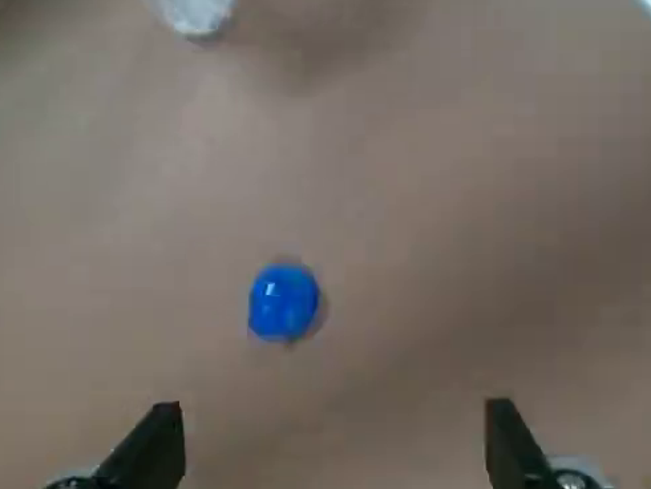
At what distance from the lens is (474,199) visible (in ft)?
1.475

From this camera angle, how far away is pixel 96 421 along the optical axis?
20.48 inches

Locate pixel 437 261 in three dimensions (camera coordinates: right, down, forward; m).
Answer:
(0.100, 0.015, 0.453)

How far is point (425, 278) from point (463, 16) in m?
0.252

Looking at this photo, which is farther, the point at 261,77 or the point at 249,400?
the point at 261,77

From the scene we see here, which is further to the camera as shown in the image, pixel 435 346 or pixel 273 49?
pixel 273 49

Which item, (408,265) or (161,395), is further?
(161,395)

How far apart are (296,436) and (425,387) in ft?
0.406

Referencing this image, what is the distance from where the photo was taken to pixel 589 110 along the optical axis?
43.2 centimetres

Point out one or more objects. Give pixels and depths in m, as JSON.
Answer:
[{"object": "blue cap", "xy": [283, 304], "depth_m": 0.446}]

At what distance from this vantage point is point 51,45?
0.599 metres

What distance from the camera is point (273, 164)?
50.3 cm

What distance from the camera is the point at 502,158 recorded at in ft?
1.466

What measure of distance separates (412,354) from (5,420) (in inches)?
16.35

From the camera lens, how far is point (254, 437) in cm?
47.7

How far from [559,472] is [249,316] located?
38.0 cm

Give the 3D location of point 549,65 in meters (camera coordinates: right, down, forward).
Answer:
(0.203, -0.163, 0.445)

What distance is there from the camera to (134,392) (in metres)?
0.513
